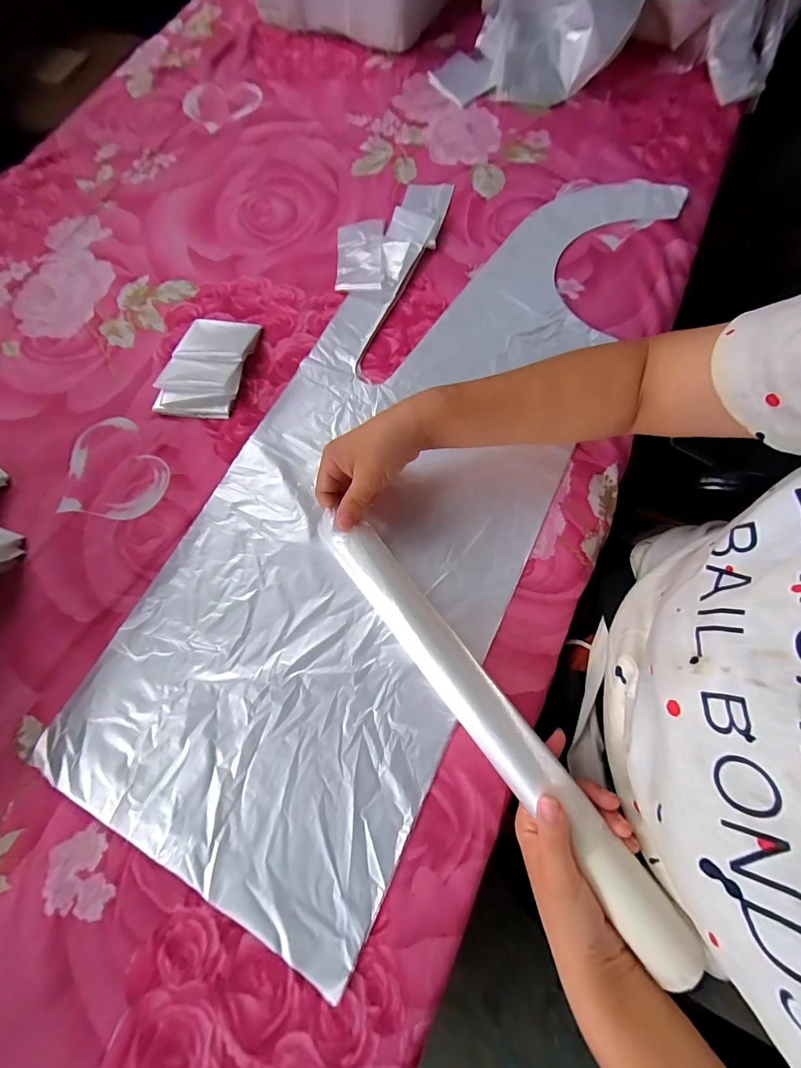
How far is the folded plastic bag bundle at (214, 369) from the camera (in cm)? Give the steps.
Endpoints: (221, 321), (185, 417)
Real size ≈ 11.6 cm
Size in the image = sqrt((221 - 185)^2 + (417 - 321)^2) = 103 px
Focal length ≈ 370 px
Distance = focal length * real size / size in the image = 370 * 11.6 / 103 = 41.7 cm
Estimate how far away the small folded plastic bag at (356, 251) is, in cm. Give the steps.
Endpoints: (360, 221), (360, 290)
Real size ≈ 8.6 cm
Size in the image = 290 - 221 = 69 px
Distance = focal length * real size / size in the image = 370 * 8.6 / 69 = 46.1 cm
